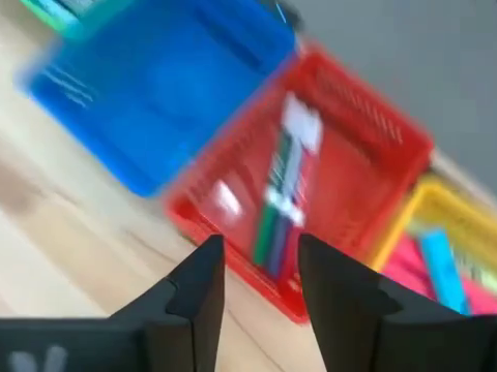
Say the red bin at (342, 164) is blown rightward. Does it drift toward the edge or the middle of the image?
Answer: the edge
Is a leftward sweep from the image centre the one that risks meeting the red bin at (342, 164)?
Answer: no
